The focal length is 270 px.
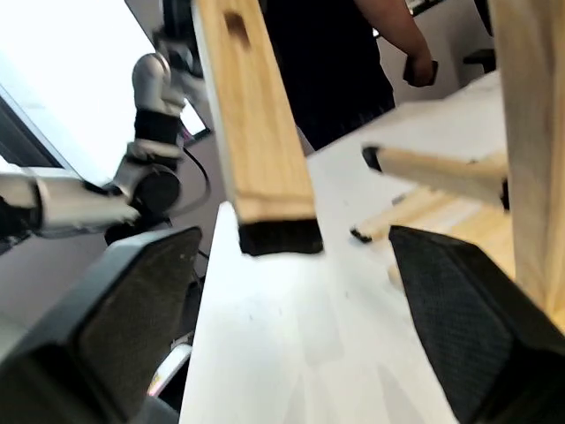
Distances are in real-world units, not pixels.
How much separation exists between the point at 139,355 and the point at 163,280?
0.74 inches

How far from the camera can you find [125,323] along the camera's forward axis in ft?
0.20

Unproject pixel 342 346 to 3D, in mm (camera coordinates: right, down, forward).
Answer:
(53, 113, 251)

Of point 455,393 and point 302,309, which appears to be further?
point 302,309

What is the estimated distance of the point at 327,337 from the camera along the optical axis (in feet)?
0.88

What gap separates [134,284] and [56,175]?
0.33m

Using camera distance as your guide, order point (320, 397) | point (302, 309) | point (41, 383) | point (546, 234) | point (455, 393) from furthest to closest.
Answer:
point (302, 309) → point (320, 397) → point (546, 234) → point (455, 393) → point (41, 383)

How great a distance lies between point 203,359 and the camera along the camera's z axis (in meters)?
0.33

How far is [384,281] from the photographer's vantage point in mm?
292

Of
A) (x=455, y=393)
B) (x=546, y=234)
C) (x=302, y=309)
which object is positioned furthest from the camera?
(x=302, y=309)

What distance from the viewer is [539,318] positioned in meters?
0.05

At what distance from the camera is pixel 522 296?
56 millimetres

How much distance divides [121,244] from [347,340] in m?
0.23

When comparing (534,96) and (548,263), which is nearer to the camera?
(534,96)

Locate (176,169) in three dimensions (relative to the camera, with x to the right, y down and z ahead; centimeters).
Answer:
(-15.9, -8.1, 38.6)

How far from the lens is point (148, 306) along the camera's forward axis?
0.07 metres

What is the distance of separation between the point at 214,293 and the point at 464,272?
41.9cm

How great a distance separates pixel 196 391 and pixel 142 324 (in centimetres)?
28.0

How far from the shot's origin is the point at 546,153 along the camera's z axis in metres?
0.09

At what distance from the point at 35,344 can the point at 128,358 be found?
2.0 centimetres

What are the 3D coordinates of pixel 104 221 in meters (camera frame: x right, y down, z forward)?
(-0.222, -0.005, 0.328)

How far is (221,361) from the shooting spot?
0.31 m

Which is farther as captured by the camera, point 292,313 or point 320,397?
point 292,313
